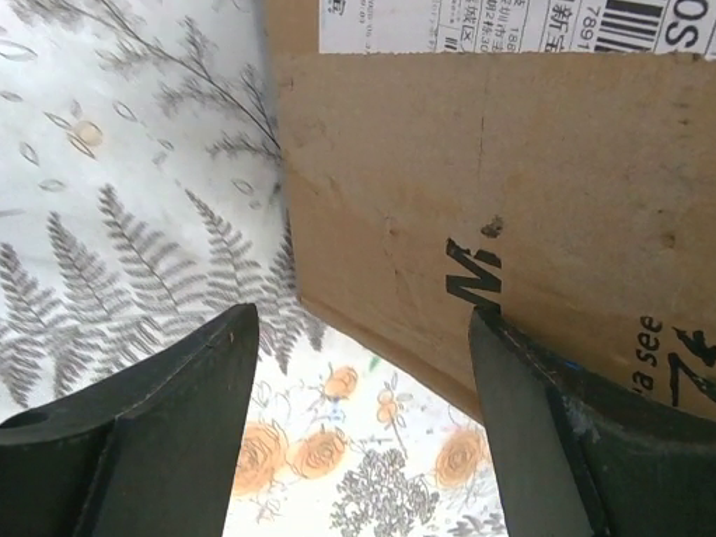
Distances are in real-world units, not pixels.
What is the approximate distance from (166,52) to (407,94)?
0.099 metres

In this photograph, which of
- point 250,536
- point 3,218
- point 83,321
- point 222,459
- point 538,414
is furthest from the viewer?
point 250,536

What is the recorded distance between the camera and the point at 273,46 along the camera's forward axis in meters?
0.186

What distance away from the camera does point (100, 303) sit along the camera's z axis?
0.676 feet

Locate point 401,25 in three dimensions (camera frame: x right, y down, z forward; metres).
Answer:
(0.011, -0.062, 0.139)

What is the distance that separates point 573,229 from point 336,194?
89 mm

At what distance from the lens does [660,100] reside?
0.097 meters

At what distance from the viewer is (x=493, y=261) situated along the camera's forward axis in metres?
0.141

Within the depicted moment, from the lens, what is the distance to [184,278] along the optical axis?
0.220 metres

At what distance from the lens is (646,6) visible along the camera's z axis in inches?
3.67

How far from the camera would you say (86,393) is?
0.089 m

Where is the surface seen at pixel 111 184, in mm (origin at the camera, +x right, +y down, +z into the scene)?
(-88, -30, 196)

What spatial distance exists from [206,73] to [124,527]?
169mm

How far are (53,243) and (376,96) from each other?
124 millimetres

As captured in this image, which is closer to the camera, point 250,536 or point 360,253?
point 360,253

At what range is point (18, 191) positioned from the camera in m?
0.182

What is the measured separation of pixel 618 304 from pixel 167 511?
9.6 centimetres

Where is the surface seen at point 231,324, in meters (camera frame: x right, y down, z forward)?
(-0.029, 0.013, 0.127)

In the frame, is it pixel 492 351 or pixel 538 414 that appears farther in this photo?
pixel 492 351

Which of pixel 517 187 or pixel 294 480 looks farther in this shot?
pixel 294 480

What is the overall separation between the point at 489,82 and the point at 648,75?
36 millimetres

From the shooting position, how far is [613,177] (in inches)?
4.28

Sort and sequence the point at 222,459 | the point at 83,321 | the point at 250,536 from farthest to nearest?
the point at 250,536 → the point at 83,321 → the point at 222,459
